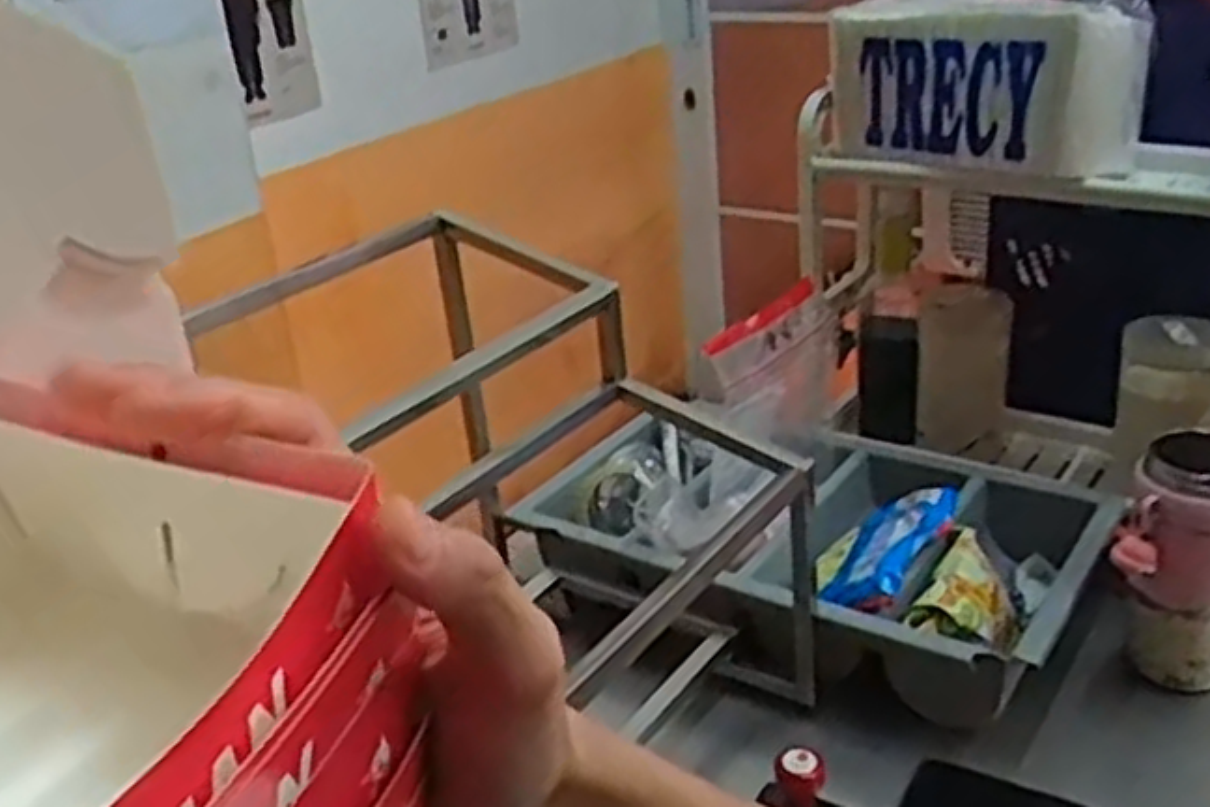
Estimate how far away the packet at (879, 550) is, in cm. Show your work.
Endpoints: (827, 602), (957, 489)
Actual span ≈ 14.7 cm
Apparent span = √((957 − 827)² + (602 − 489)²) = 172 px
Focal length ≈ 1180 px
Depth = focal length × actual span / apparent span = 1180 × 14.7 / 172 = 100.8 cm
